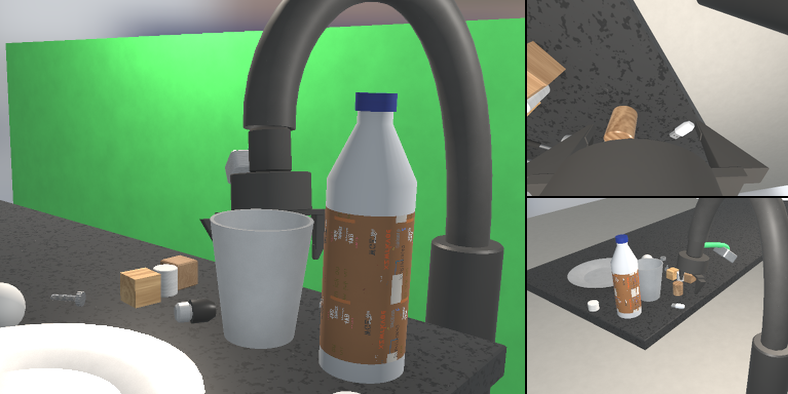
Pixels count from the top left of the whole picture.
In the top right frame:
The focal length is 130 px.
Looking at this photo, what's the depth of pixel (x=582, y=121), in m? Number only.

0.167

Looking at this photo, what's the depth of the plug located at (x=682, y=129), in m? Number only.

0.166

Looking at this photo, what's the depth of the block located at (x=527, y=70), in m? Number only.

0.090

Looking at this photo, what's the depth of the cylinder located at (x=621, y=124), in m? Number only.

0.128

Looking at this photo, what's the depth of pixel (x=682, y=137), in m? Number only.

0.192

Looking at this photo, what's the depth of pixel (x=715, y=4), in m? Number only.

0.505

